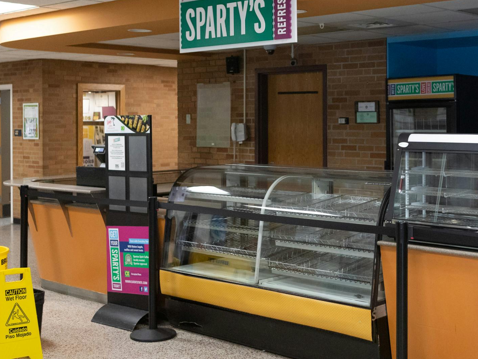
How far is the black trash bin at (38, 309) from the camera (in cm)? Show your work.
Endpoints: (33, 288), (40, 335)
Actual span ~ 30.1 cm
Span in the image = sqrt((40 - 33)**2 + (335 - 288)**2) = 48 px
Focal length ~ 660 px
Distance = focal length * actual span / span in the image = 660 * 30.1 / 48 = 413.9 cm
